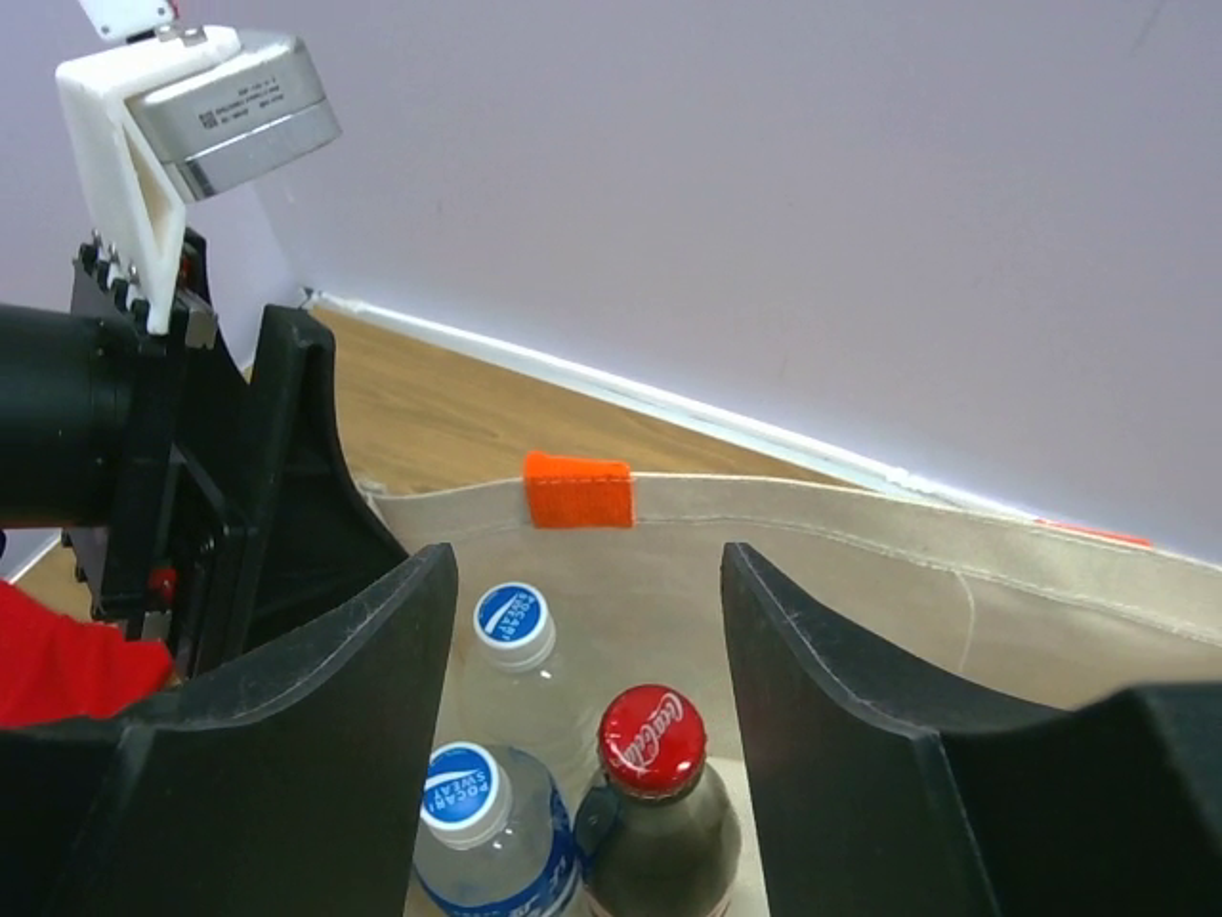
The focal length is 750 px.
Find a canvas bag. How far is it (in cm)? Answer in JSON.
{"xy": [1041, 612], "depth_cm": 26.8}
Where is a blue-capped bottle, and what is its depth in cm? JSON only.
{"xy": [493, 841], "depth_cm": 25.3}
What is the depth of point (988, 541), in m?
0.262
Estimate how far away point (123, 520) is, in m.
0.182
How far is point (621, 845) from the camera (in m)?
0.228
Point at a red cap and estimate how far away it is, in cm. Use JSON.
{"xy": [652, 734], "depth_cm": 18.6}
